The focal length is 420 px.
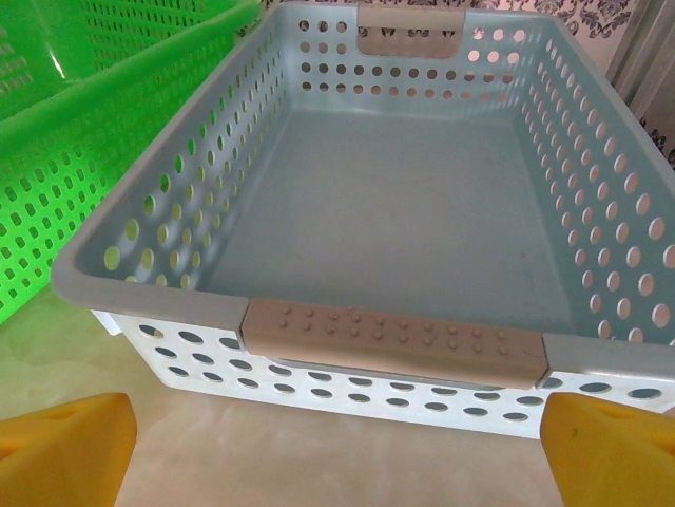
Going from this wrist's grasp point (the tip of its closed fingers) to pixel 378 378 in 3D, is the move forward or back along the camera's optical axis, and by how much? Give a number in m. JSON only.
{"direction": "forward", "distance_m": 0.042}

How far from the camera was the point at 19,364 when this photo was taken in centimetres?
19.4

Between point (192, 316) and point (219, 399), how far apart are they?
0.280 feet

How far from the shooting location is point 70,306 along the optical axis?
216 mm

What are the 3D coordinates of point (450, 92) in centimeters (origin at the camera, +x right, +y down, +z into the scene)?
(9.2, -13.5, 33.6)

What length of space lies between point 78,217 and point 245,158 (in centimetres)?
10.0

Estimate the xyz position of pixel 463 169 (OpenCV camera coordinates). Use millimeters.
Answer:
(90, -63, 296)

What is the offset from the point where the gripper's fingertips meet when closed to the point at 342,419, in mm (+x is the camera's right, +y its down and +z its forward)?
(1, 34, 83)

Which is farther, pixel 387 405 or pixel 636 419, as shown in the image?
pixel 387 405

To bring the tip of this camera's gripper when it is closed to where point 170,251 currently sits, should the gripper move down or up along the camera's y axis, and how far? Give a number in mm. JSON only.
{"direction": "up", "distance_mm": 38}

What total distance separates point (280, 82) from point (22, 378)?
25.8 cm

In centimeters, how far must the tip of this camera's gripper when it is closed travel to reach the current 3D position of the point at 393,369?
2.2

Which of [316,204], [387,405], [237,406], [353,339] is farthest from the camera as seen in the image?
[316,204]

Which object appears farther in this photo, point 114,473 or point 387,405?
point 387,405

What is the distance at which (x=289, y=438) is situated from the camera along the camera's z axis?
0.171 metres

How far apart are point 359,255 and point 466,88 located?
189 millimetres

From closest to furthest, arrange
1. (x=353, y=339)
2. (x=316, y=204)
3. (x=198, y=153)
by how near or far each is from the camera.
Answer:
1. (x=353, y=339)
2. (x=198, y=153)
3. (x=316, y=204)

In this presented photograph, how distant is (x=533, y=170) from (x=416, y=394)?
20.5cm

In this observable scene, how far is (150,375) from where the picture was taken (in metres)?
0.191

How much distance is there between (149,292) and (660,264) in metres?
0.173

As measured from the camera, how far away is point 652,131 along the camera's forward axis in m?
0.395

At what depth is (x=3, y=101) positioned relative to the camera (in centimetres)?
35.1

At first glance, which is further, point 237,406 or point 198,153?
point 198,153

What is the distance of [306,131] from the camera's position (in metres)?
0.332

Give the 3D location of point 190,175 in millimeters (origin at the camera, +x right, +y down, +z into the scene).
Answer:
(-70, -39, 197)

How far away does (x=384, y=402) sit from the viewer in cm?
15.6

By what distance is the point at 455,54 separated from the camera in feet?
1.043
